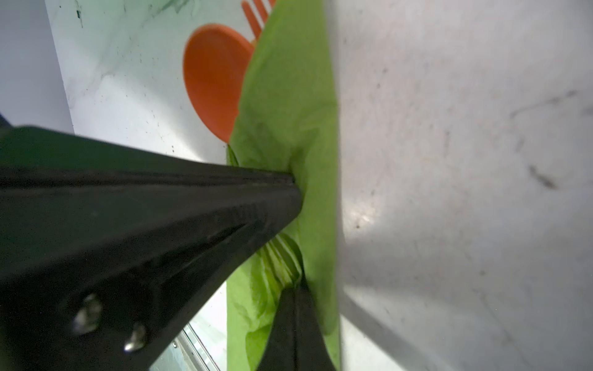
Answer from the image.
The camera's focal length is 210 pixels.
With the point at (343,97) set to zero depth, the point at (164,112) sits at 8.1 centimeters.
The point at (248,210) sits 6.4 centimeters from the camera.
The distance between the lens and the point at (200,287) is 7.1 centimeters.
